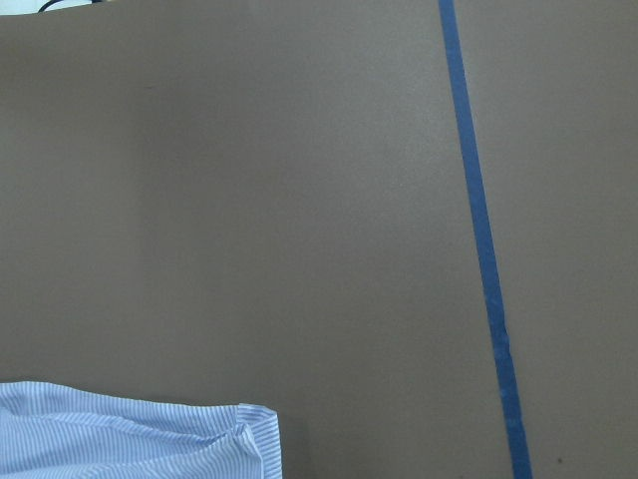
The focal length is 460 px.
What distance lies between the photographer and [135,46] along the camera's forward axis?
344 millimetres

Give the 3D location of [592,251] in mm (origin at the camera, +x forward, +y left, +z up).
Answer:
(278, -164, -8)

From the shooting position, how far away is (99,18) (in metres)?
0.35

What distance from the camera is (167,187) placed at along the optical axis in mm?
315

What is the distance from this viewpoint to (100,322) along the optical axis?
0.977ft

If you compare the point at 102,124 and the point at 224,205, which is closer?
the point at 224,205

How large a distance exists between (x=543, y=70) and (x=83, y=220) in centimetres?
32.8

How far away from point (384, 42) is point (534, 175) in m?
0.14

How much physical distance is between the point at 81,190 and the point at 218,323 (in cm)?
13.8

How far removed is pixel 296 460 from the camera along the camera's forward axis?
10.52 inches

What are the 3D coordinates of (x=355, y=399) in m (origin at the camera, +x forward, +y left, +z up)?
(0.271, -0.021, -0.095)

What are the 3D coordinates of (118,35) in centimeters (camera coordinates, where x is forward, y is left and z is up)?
(34.8, 15.3, 15.3)

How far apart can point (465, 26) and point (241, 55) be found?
6.27 inches

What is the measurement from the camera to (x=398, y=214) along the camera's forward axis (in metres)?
0.29

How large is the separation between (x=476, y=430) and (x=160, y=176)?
0.26 meters

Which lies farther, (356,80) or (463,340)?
(356,80)

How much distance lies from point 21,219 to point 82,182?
4.9 cm

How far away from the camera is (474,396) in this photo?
265mm

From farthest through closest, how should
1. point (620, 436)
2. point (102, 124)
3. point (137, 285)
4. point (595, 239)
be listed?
point (102, 124) > point (137, 285) > point (595, 239) > point (620, 436)

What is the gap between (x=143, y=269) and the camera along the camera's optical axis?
0.995ft

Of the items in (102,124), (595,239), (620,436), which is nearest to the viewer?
(620,436)

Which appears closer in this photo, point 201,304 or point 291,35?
point 201,304

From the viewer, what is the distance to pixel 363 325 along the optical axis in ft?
0.92
